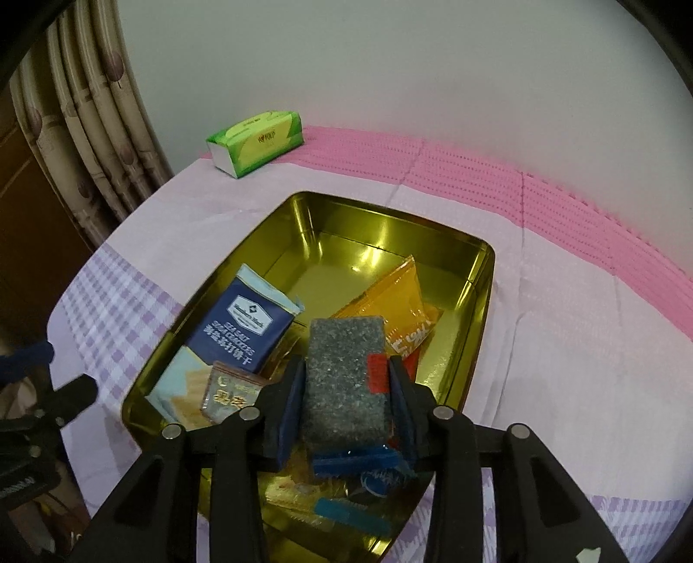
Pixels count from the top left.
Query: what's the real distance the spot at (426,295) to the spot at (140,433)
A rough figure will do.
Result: 0.23 meters.
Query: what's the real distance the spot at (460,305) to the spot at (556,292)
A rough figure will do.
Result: 0.11 meters.
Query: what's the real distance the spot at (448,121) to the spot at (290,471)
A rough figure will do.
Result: 0.45 meters.
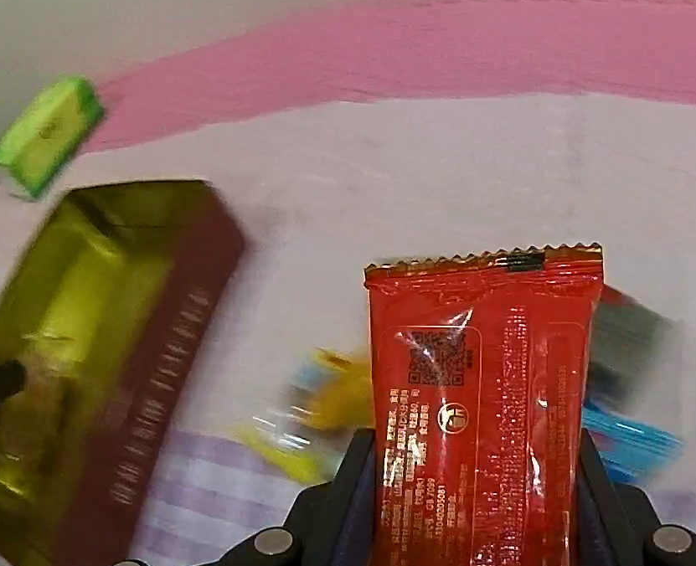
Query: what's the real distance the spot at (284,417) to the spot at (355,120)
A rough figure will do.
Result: 0.22 meters.
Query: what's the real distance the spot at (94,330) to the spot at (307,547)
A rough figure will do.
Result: 0.31 meters.
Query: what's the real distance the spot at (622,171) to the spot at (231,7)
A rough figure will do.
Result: 0.41 meters.
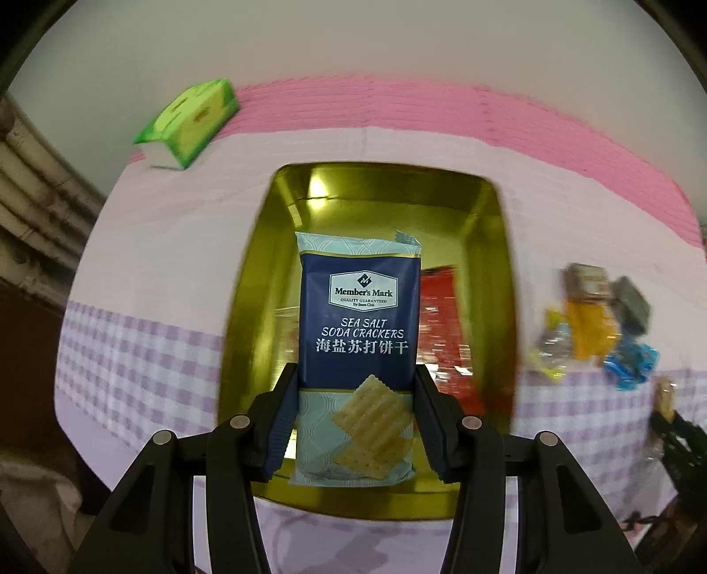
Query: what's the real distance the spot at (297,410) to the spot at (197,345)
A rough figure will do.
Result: 0.14 meters.
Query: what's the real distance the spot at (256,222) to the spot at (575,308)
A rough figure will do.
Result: 0.27 meters.
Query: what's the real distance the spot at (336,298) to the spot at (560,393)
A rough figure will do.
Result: 0.20 meters.
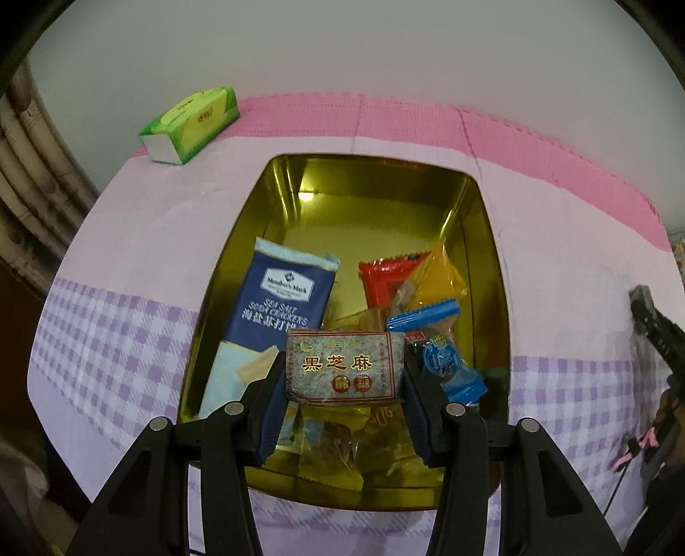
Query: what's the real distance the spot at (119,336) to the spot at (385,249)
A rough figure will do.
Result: 0.25 meters.
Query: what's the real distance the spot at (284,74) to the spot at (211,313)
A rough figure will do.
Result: 0.41 meters.
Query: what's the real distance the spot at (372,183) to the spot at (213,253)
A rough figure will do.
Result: 0.15 meters.
